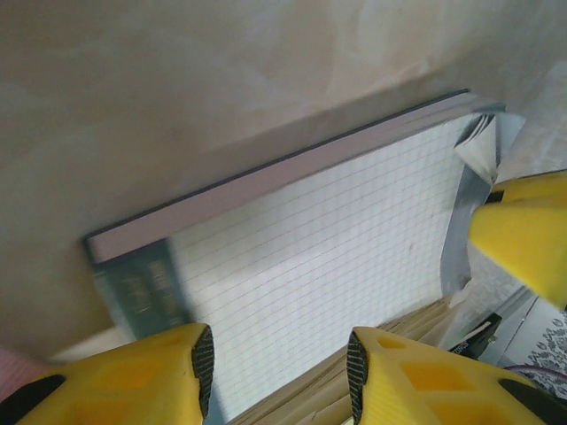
[request] How much is the distance from pixel (189, 116) to pixel (198, 410)? Report lengths in cm. Digits only.
[reply] 7
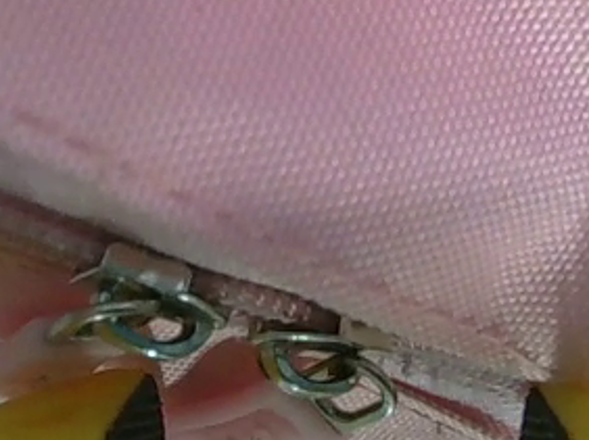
[request] How much is the distance from pixel (186, 340) to pixel (122, 188)? Report lengths in cm. Digits only.
[reply] 2
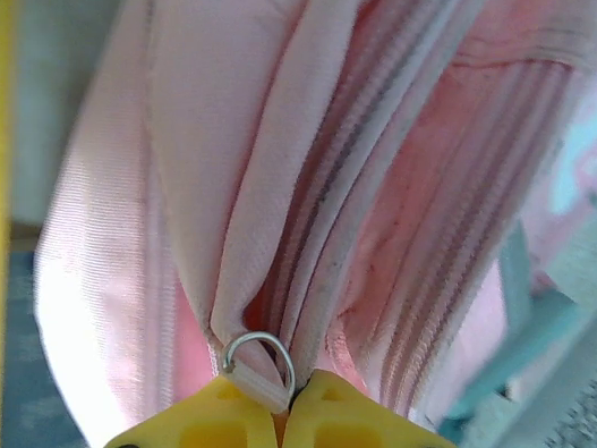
[request] How much is the distance from pixel (354, 439) to pixel (65, 30)? Report lengths in cm. Digits only.
[reply] 14
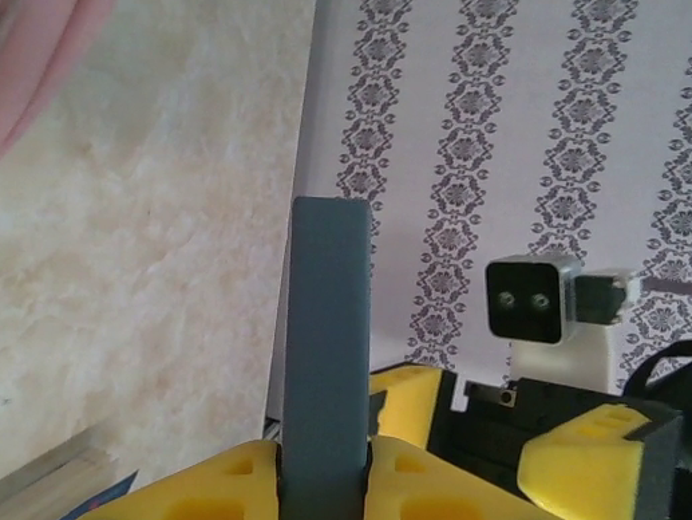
[request] How much is the distance from pixel (507, 267) to pixel (368, 249)? Report lengths in cm. Digits only.
[reply] 20
